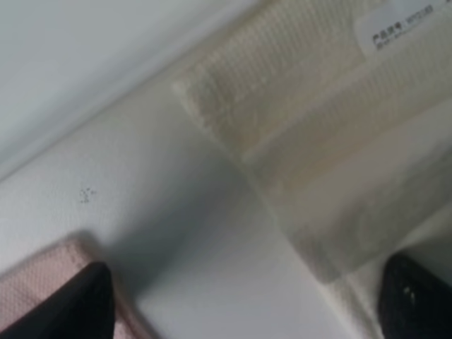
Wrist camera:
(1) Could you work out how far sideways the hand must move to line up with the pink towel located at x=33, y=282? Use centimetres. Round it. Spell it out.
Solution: Left by five centimetres.
